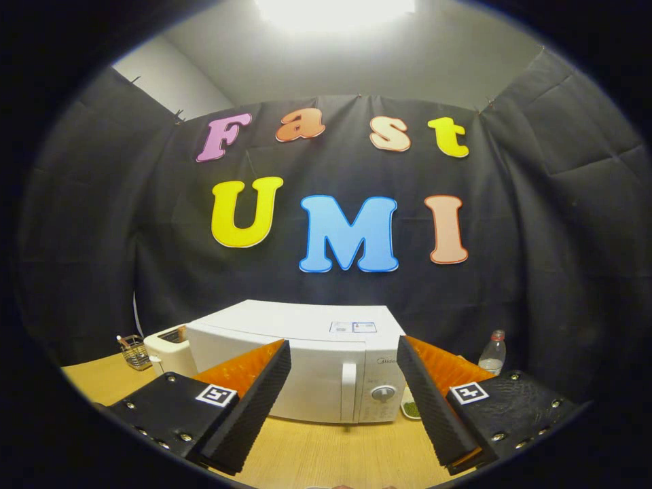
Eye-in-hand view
depth of the surface at (209, 276) = 808 mm.
the surface at (519, 241) depth = 619 mm.
the surface at (259, 327) z distance from camera = 372 mm.
lens-to-surface at (307, 236) distance = 797 mm.
lens-to-surface at (342, 225) distance = 787 mm.
